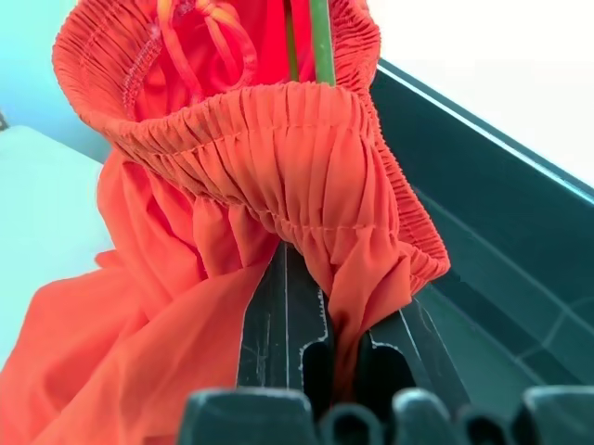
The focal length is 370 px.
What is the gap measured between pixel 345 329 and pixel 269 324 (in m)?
0.013

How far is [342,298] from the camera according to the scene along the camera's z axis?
0.063m

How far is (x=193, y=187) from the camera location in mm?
80

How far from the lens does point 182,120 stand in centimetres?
6.9

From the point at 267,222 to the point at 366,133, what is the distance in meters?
0.026

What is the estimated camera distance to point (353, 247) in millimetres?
64

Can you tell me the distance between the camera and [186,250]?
106mm

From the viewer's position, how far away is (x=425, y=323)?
0.204ft

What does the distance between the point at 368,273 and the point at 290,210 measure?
0.018 meters

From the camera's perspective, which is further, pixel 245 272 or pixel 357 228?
pixel 245 272

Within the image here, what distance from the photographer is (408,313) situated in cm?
6.3

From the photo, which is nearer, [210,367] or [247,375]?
[247,375]

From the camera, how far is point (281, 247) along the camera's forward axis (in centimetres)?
7.4

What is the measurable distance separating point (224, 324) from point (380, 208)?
0.163 feet

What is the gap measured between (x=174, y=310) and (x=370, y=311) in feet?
0.178

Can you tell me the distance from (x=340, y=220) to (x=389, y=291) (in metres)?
0.015

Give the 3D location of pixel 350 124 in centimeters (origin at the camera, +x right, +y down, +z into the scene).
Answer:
(1.0, -1.7, 6.3)

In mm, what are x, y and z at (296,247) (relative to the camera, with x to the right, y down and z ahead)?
(1, 5, 70)

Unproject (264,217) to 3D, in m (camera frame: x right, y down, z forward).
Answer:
(-0.005, -0.001, 0.073)

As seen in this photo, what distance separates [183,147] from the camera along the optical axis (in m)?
0.072
